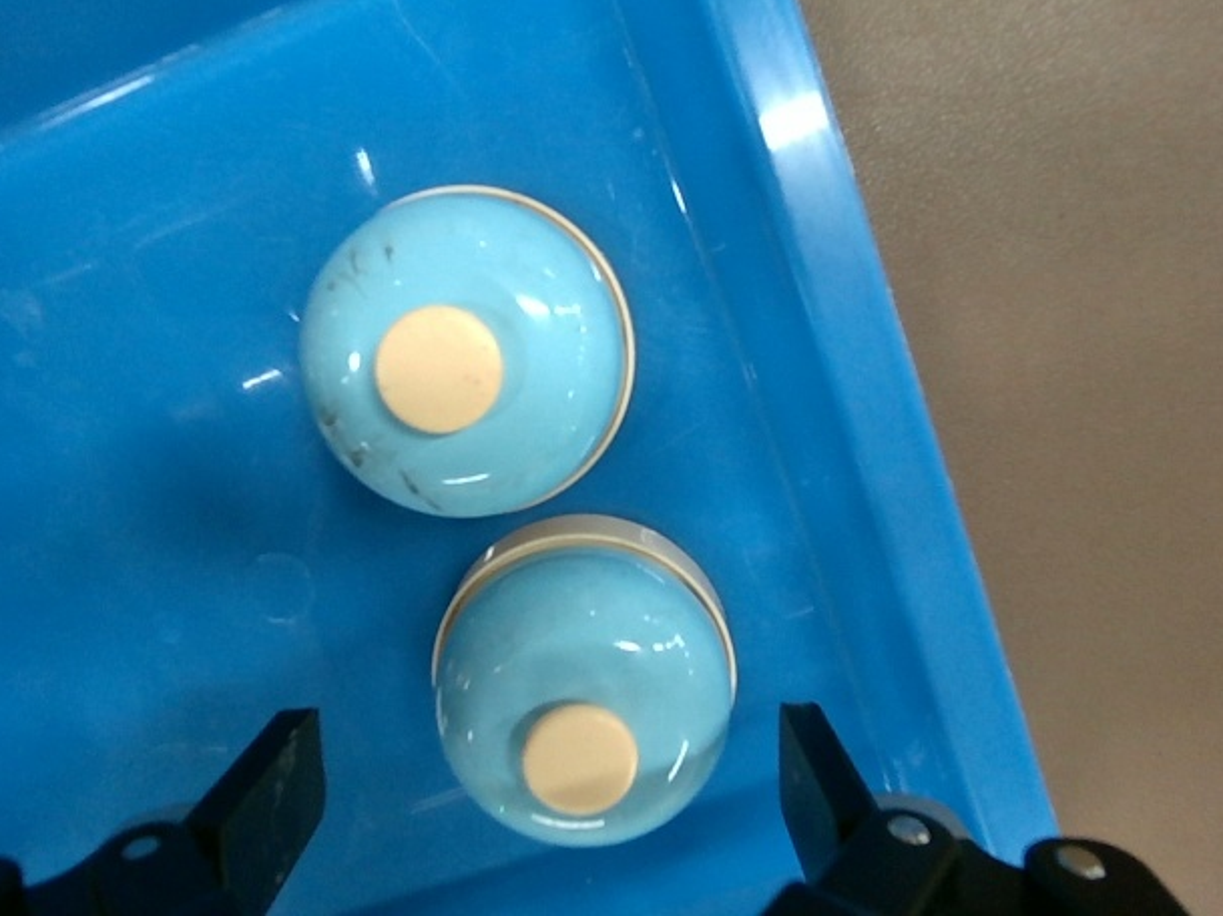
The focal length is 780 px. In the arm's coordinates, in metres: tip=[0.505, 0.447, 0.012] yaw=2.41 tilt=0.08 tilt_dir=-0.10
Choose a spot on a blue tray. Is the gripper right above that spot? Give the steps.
Blue tray: at (183, 121)
Where the gripper would land: (549, 720)
Error right in the image ≈ -0.074 m
Error up in the image ≈ 0.124 m
Image right, in the arm's axes = (cos(yaw), sin(yaw)) = (cos(2.41), sin(2.41)) = (-0.744, 0.668)
Image up, in the arm's axes = (-sin(yaw), cos(yaw)) = (-0.668, -0.744)
Move = error right × image right + error up × image up = -0.074 × (-0.744, 0.668) + 0.124 × (-0.668, -0.744) = (-0.028, -0.142) m
Goal = tip + move = (0.505, 0.447) + (-0.028, -0.142) = (0.477, 0.305) m
Length of the move = √((-0.028)² + (-0.142)²) = 0.145 m
Lined up (within 0.02 m)? 0.145 ≥ 0.02, so no
